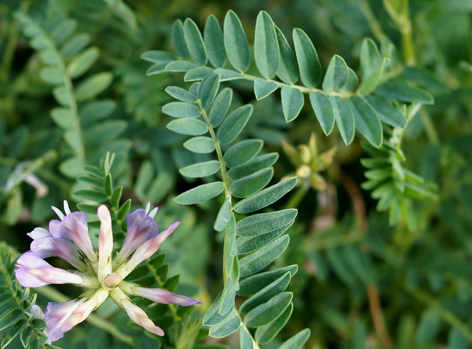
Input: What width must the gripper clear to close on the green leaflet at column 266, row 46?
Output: 0.006 m
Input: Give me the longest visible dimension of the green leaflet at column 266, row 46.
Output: 0.016 m
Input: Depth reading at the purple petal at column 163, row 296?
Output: 0.125 m
